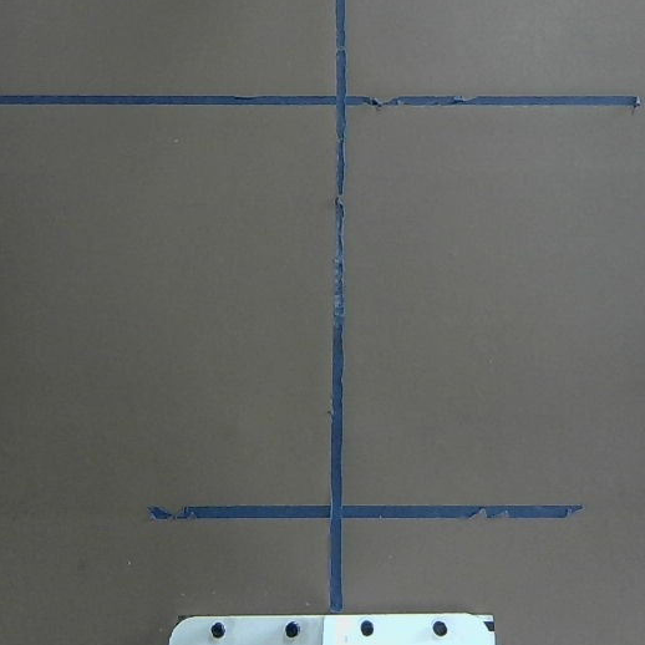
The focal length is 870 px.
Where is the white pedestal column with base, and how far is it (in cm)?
(267, 633), 71.0 cm
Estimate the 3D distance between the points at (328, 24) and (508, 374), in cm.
40.9
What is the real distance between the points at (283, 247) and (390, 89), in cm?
20.1
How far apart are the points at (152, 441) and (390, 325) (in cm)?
23.8
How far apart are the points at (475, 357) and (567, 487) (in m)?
0.137
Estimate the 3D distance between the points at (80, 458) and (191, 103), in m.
0.360
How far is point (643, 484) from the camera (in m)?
0.765
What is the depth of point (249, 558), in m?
0.740
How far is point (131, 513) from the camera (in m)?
0.757
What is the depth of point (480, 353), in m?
0.805
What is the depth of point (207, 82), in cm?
90.2
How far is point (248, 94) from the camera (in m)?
0.897
